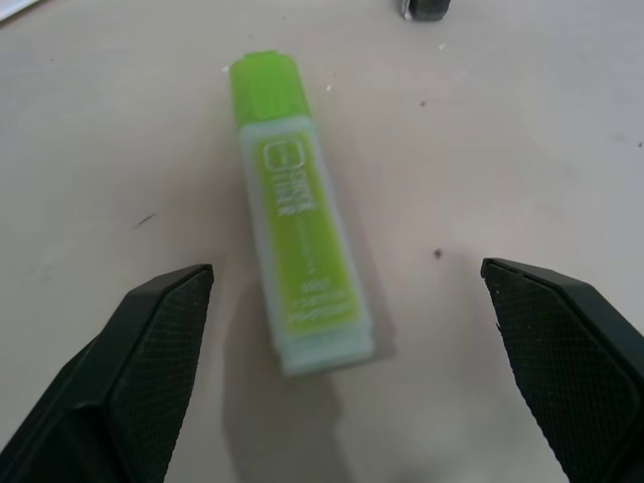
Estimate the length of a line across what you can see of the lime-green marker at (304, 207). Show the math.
True size ~ 2.2 cm
Endpoints: (253, 218), (334, 201)
Apparent size = sqrt((334 - 253)**2 + (218 - 201)**2) = 83 px
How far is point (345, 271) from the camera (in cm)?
9.6
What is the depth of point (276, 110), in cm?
12.0
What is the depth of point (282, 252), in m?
0.099
